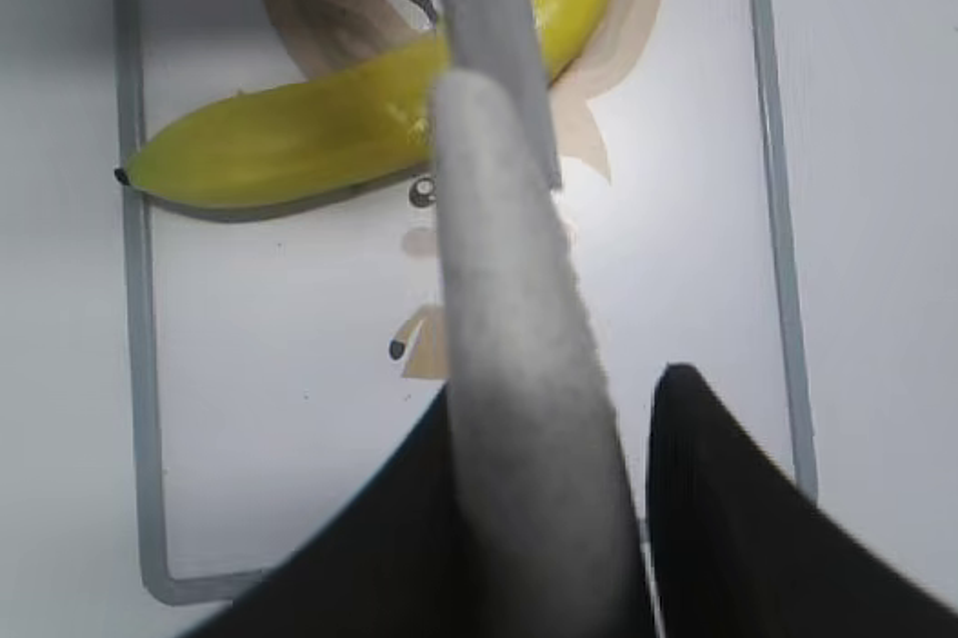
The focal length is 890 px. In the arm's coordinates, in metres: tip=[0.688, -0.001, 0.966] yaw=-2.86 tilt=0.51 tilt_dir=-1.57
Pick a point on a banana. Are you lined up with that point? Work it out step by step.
Banana: at (384, 109)
Going straight down, the gripper lands at: (576, 444)
Gap right in the picture ≈ -0.031 m
Gap up in the picture ≈ 0.079 m
Picture right, in the arm's axes = (cos(yaw), sin(yaw)) = (cos(-2.86), sin(-2.86)) = (-0.961, -0.278)
Picture up, in the arm's axes = (-sin(yaw), cos(yaw)) = (0.278, -0.961)
Move = gap right * picture right + gap up * picture up = -0.031 * (-0.961, -0.278) + 0.079 * (0.278, -0.961) = (0.052, -0.067) m
Target = tip + move = (0.688, -0.001) + (0.052, -0.067) = (0.740, -0.068) m
Length of the move = sqrt(0.052^2 + (-0.067)^2) = 0.085 m
Lined up (within 0.02 m)? 0.085 >= 0.02, so no
